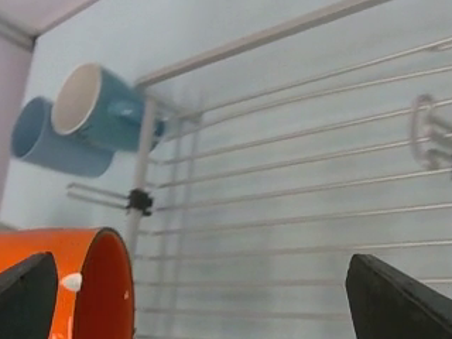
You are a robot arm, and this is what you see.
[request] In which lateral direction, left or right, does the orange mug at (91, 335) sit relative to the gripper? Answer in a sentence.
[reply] Aligning the TCP with the orange mug at (91, 335) requires a shift to the left.
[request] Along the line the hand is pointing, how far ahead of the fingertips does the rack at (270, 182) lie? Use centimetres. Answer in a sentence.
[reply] Looking down the gripper's axis, the fingertips are behind the rack at (270, 182) by 24.4cm.
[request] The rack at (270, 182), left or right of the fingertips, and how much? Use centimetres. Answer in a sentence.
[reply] The left-right offset of the rack at (270, 182) with respect to the end effector is 5.9cm right.
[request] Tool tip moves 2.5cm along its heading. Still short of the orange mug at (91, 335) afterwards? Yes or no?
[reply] Yes.
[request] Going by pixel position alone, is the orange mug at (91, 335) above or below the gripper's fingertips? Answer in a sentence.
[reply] In the picture, the orange mug at (91, 335) is below the gripper's fingertips.
